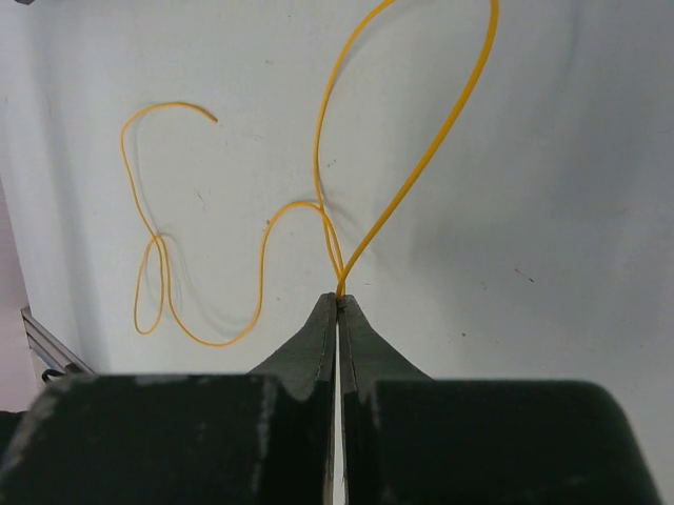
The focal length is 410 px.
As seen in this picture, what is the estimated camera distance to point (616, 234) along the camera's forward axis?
5.21 inches

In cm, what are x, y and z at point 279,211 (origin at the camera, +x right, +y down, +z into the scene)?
(-3.1, -2.1, 23.2)

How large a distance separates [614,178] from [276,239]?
166 millimetres

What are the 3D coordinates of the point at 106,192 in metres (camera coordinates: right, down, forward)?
(-0.209, -0.052, 0.375)

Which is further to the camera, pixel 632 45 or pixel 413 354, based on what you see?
pixel 413 354

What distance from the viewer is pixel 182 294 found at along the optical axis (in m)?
0.32

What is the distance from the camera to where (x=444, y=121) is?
0.528 ft

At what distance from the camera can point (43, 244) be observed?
53.6cm

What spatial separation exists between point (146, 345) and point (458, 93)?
360 millimetres

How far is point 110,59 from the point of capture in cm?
32.0

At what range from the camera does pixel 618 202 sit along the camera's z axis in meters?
0.13

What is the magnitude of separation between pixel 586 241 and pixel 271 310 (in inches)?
7.00

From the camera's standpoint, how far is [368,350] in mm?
89

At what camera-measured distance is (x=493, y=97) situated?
14.8 centimetres

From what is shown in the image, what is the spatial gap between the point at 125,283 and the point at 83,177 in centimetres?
11.5

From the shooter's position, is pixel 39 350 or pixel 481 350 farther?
pixel 39 350

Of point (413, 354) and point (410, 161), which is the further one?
point (413, 354)

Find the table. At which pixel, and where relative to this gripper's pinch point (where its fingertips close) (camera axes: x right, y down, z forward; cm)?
(201,332), offset (-10.2, 4.8, 16.8)
